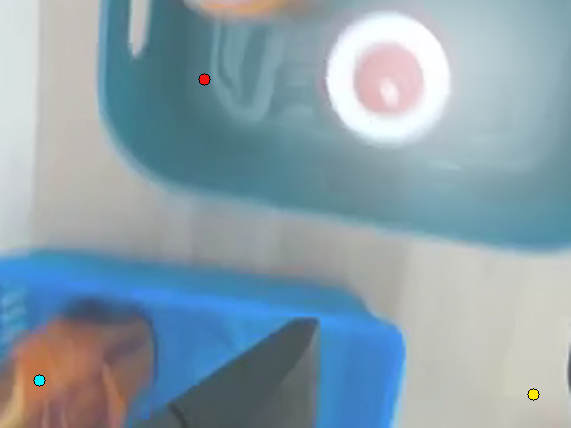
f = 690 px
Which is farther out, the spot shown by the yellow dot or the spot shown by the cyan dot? the spot shown by the yellow dot
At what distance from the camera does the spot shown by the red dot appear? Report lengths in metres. about 0.248 m
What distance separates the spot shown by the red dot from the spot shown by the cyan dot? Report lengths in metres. about 0.111 m
